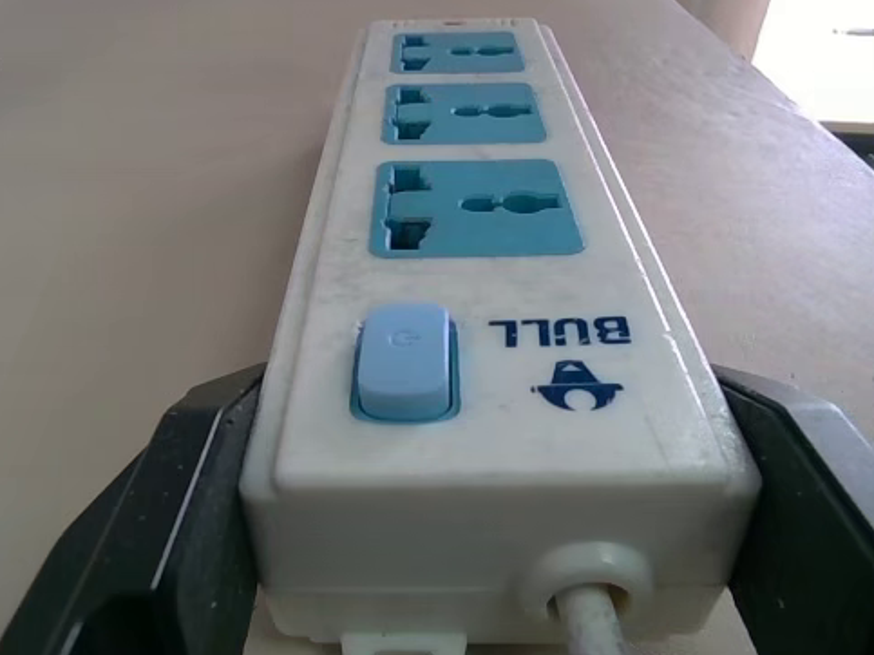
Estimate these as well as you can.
Hey, quick one: which is bigger in the real world, the power strip or the blue switch?
(A) the blue switch (B) the power strip
(B)
What displacement of the power strip located at 494,431, in camera-frame left/right, up/down and forward/back, would make it coincide with the blue switch located at 402,386?
Left by 10 mm, up by 5 mm and forward by 2 mm.
